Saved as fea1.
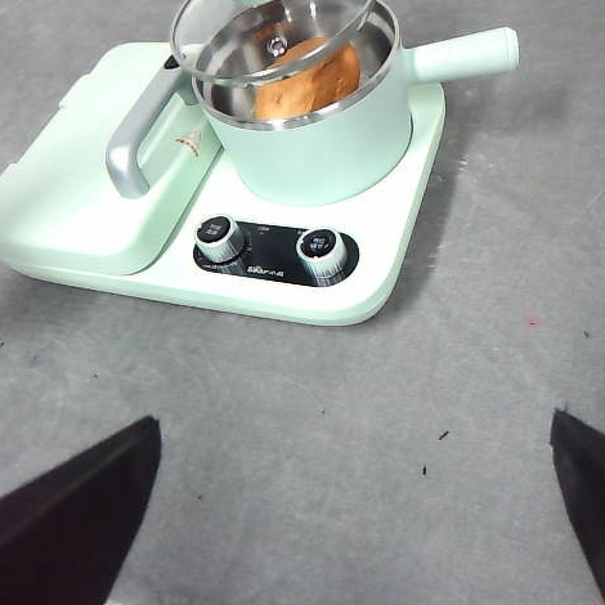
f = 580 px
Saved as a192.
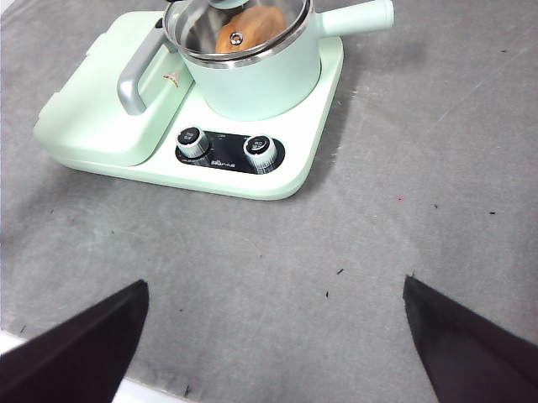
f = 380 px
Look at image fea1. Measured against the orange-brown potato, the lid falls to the left in the image.
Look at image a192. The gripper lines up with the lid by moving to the left.
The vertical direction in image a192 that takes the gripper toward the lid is up.
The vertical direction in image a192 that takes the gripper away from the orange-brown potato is down.
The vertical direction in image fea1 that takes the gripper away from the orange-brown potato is down.
